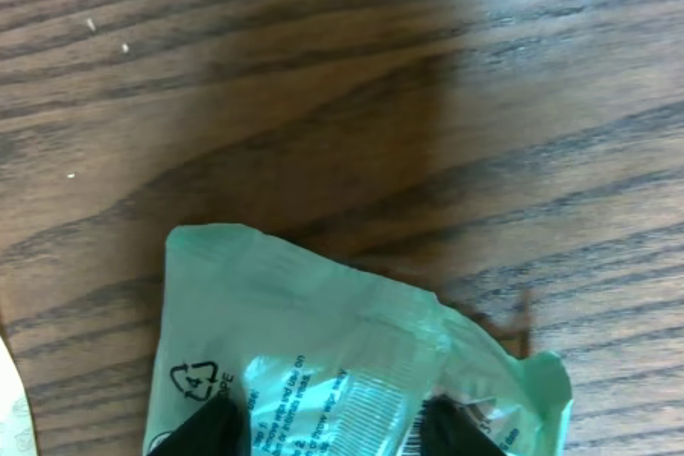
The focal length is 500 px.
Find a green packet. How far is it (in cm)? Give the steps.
Position in the image: (297, 333)
Edge pixels: (155, 362), (568, 410)
Size in pixels = √((568 - 155)² + (410 - 362)²) = 416 px
True size ≈ 7.7 cm
Depth = focal length × true size / size in pixels = 500 × 7.7 / 416 = 9.3 cm
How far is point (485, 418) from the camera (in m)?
0.086
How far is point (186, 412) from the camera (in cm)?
8.8
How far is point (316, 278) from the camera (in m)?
0.091
